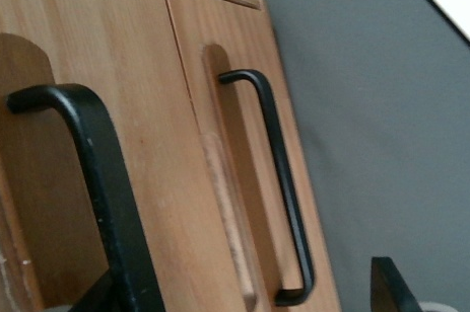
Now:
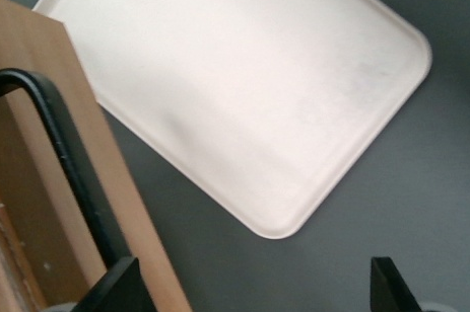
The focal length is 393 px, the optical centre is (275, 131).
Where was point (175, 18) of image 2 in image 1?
out of view
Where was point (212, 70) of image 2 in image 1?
out of view
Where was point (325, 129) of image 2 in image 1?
out of view
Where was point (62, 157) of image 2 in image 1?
moved
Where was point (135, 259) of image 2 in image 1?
on the gripper
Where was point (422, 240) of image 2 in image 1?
out of view
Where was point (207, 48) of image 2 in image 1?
out of view
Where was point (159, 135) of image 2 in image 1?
out of view
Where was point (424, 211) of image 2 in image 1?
out of view
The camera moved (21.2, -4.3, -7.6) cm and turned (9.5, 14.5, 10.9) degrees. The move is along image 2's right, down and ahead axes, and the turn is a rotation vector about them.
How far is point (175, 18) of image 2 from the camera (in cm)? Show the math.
In image 1: out of view, so can't triangulate
Depth ~ 42.4 cm
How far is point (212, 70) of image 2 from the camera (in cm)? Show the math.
In image 1: out of view, so can't triangulate
Depth ~ 42.3 cm
